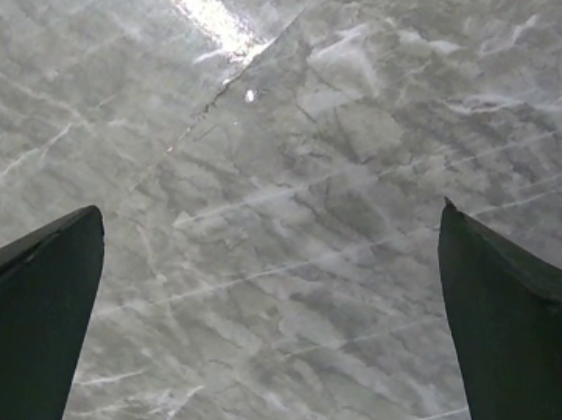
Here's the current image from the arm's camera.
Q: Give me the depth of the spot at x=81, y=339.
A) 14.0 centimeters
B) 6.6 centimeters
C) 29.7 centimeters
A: A
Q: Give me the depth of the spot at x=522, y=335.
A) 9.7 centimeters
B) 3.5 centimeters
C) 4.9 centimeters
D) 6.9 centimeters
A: A
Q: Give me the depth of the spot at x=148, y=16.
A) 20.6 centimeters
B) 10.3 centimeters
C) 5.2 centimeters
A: A
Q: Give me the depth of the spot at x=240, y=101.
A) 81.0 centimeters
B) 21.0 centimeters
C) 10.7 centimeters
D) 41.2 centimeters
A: B
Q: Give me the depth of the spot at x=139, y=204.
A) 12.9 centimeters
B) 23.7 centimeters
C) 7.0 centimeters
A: B
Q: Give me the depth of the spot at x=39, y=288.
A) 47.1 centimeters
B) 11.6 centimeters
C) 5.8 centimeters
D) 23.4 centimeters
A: B
